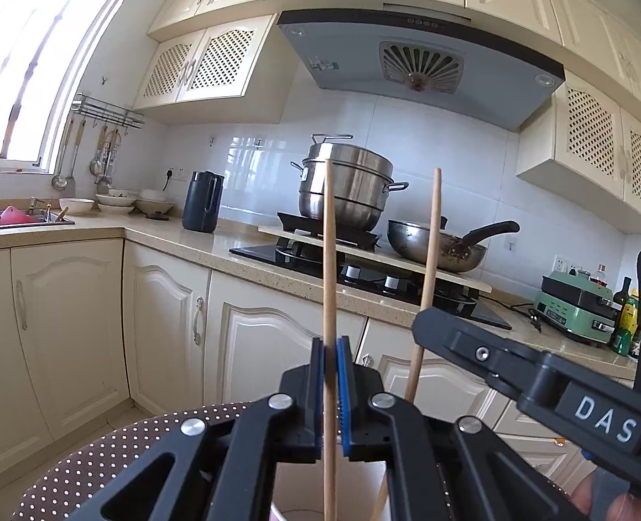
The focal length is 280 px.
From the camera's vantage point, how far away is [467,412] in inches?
21.01

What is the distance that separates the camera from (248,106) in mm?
1009

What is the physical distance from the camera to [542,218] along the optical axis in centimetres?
91.3

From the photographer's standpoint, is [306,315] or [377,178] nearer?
[306,315]

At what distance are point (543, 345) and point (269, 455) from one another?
69.9cm

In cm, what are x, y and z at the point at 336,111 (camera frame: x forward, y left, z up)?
(112.5, -6.9, 66.5)

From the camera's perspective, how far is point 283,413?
0.07 m

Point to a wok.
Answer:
[445, 244]

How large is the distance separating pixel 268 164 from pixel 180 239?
24.73 inches

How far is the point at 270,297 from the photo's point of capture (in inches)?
25.08

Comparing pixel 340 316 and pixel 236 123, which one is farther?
pixel 236 123

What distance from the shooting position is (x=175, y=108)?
107.7 cm

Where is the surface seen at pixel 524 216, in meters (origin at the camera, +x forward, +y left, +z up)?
(0.937, -0.852, 0.195)

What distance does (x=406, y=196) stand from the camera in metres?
1.08

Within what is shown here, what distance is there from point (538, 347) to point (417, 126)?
0.95 meters

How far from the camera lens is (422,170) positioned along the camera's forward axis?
3.444ft

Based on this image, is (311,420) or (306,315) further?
(306,315)

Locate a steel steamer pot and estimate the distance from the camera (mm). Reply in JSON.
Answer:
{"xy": [348, 189], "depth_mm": 778}

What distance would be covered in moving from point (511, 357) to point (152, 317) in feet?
3.06
